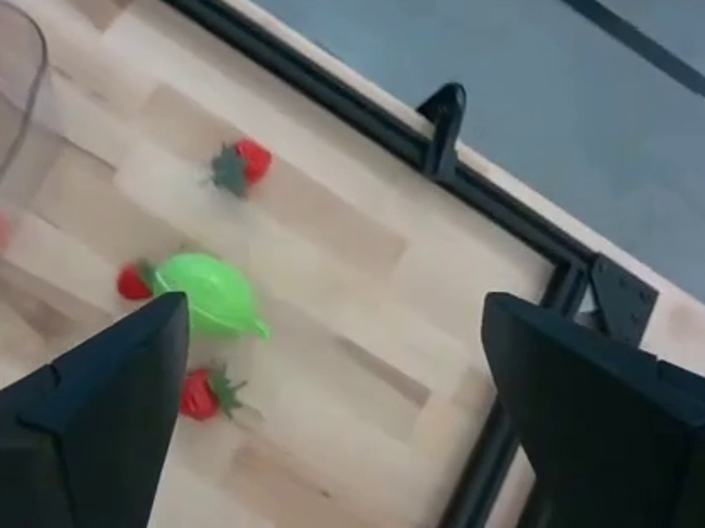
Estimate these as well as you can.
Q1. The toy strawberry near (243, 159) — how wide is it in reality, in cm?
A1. 3.4 cm

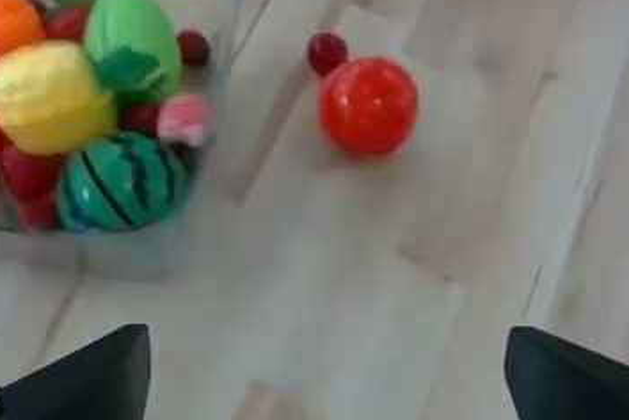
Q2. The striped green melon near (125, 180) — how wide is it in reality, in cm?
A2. 5.7 cm

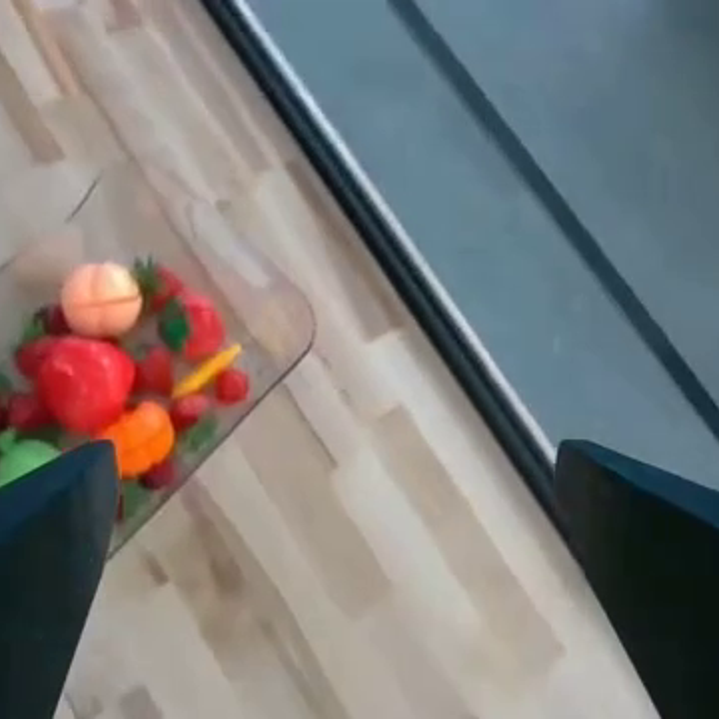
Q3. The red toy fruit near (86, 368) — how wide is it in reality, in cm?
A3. 5.4 cm

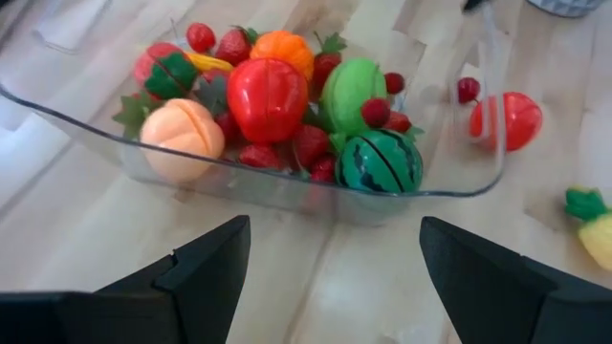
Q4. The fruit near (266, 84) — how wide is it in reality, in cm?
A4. 5.5 cm

